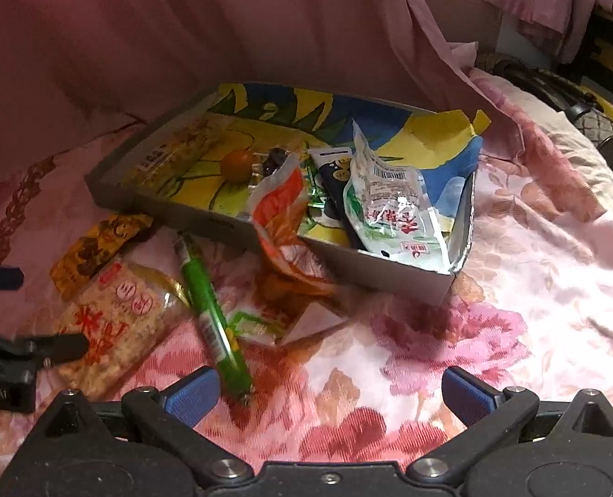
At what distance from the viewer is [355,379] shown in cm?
19.6

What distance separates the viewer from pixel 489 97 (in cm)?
35.5

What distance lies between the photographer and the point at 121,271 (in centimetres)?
22.7

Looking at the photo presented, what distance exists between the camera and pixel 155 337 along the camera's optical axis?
20.7 cm

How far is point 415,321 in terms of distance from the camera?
224 mm

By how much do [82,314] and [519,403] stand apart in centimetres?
25.1

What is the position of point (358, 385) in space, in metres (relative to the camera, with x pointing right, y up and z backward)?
(0.031, -0.082, -0.194)

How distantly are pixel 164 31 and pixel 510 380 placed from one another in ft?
1.90

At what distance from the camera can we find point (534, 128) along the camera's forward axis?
1.011 ft

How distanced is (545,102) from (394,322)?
1.496 ft

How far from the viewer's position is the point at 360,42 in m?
0.41

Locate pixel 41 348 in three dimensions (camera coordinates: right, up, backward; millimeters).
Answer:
(-140, -47, -135)

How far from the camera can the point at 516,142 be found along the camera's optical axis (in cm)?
32.1

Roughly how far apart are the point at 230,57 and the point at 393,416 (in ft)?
1.62

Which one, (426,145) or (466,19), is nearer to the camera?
(426,145)

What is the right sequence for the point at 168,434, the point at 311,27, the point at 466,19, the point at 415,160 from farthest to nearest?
1. the point at 466,19
2. the point at 311,27
3. the point at 415,160
4. the point at 168,434

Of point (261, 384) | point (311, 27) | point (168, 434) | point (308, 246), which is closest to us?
point (168, 434)

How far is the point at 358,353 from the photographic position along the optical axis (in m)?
0.21

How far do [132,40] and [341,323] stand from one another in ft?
1.58

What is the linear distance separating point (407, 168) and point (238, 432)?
0.27 metres

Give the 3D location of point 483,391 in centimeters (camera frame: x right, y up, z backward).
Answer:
(5.5, -4.4, -9.0)

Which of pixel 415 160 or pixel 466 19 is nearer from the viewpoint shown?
pixel 415 160

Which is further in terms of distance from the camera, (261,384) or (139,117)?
(139,117)
